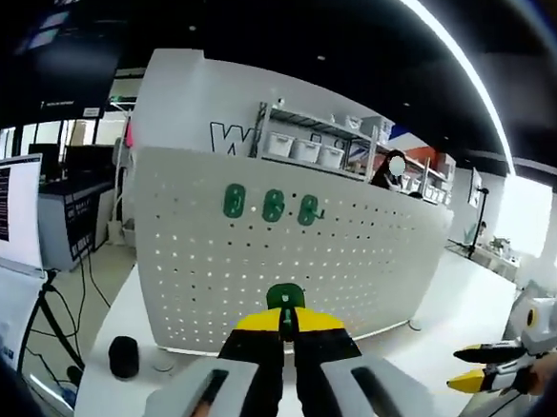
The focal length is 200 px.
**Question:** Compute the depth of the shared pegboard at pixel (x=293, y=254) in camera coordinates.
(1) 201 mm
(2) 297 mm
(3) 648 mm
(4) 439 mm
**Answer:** (2) 297 mm

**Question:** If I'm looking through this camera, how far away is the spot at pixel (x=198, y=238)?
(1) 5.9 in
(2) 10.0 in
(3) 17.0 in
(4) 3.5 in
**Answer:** (2) 10.0 in

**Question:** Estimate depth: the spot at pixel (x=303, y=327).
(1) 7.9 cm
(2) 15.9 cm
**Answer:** (1) 7.9 cm

